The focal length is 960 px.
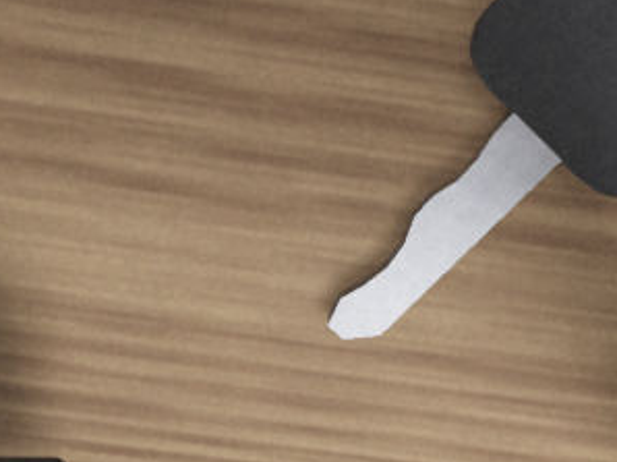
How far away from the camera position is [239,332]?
105 mm

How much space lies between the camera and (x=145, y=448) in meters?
0.11

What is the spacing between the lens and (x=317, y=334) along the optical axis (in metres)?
0.11

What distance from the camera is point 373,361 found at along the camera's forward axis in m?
0.11

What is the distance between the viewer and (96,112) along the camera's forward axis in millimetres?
98

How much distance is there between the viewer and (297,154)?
0.10 m

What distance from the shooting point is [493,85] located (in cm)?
9.6
